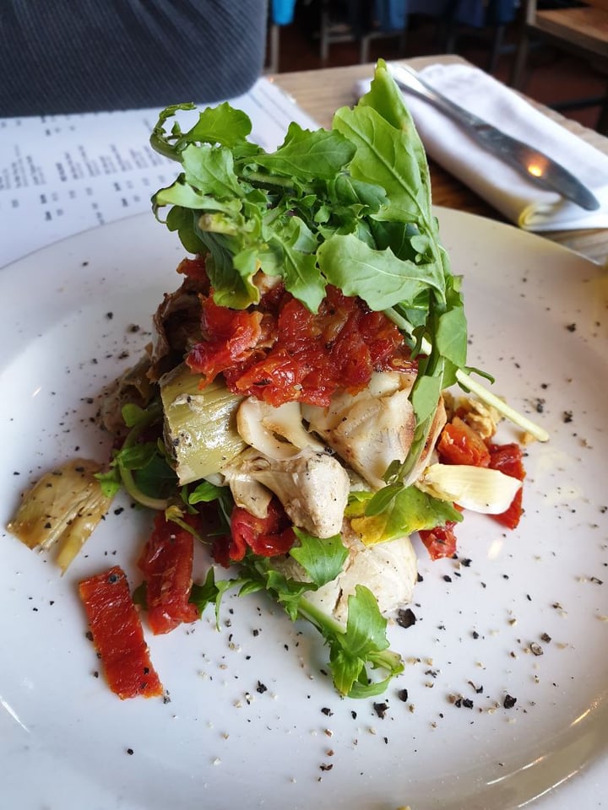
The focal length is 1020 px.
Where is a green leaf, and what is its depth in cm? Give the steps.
Location: (371, 272)
Edges: (317, 253), (440, 288)
Size in the image = √((440 - 317)² + (288 - 253)²) = 128 px
Real size ≈ 3.5 cm
Depth = focal length · real size / size in the image = 1020 · 3.5 / 128 = 27.9 cm
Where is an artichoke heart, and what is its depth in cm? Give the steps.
Location: (198, 424)
Edges: (186, 365), (209, 475)
Size in the image = √((209 - 186)² + (475 - 365)²) = 112 px
Real size ≈ 3.5 cm
Depth = focal length · real size / size in the image = 1020 · 3.5 / 112 = 31.9 cm
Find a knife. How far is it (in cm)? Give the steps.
Location: (501, 143)
Edges: (389, 67), (599, 207)
Size in the image = √((599 - 389)² + (207 - 67)²) = 252 px
Real size ≈ 12.2 cm
Depth = focal length · real size / size in the image = 1020 · 12.2 / 252 = 49.4 cm
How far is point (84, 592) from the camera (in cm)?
33.0
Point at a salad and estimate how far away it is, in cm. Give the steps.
Location: (292, 395)
Edges: (160, 693), (378, 66)
Size in the image = √((378 - 160)² + (693 - 66)²) = 664 px
Real size ≈ 20.9 cm
Depth = focal length · real size / size in the image = 1020 · 20.9 / 664 = 32.1 cm
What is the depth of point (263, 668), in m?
0.32
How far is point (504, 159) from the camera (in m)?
0.50
